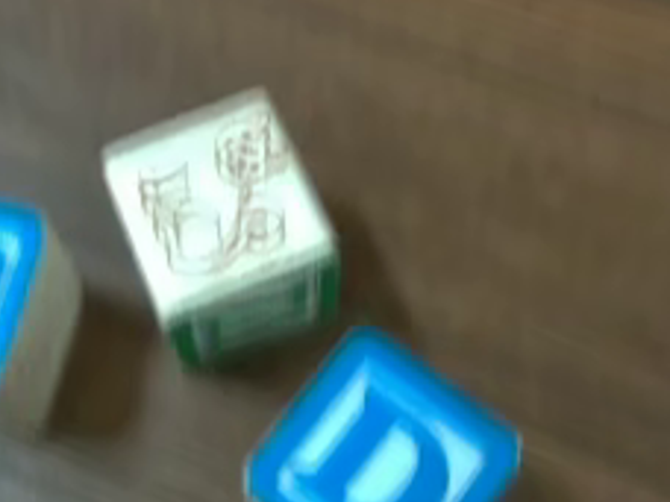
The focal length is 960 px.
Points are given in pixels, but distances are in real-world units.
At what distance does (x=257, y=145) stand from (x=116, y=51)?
0.196ft

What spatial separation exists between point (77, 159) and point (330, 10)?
0.062m

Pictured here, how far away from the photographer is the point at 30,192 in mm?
184

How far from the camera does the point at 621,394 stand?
6.86 inches

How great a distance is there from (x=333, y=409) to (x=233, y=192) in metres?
0.038

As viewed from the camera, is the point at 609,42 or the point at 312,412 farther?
the point at 609,42

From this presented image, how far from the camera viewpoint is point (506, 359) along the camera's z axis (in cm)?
17.6

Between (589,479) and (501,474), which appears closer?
(501,474)

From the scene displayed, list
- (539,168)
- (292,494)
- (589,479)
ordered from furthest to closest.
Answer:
(539,168), (589,479), (292,494)

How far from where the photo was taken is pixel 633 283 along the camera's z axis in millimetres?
183

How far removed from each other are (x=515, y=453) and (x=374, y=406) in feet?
0.068

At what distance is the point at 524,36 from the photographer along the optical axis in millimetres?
203

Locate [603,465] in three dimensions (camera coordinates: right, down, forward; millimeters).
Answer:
(45, 37, 169)

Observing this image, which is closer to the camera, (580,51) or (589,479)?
(589,479)

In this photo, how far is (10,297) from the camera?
0.469 feet

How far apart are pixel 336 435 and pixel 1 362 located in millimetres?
52

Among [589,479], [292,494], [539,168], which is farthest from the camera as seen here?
[539,168]

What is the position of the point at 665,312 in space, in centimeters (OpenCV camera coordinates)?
(5.9, 1.1, 18.1)

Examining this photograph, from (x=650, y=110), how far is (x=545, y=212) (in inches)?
1.25

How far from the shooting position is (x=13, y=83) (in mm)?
194

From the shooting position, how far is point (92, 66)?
197 mm

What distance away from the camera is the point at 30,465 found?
0.164 meters

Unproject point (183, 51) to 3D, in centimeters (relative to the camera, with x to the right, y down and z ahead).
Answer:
(-3.2, -4.2, 19.9)
